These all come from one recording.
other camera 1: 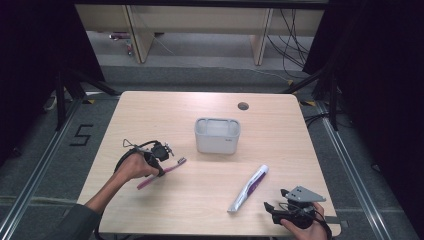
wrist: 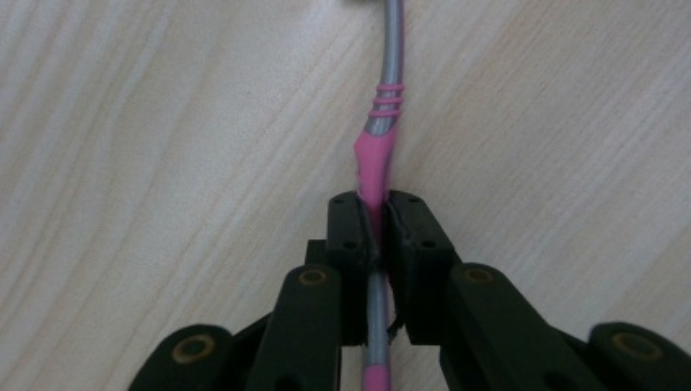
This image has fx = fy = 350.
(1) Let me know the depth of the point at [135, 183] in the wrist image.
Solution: It's 0.110 m away.
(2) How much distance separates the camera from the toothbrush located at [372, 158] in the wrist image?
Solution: About 0.087 m from the camera.
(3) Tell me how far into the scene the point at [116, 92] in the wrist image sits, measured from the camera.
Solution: It's 0.107 m away.
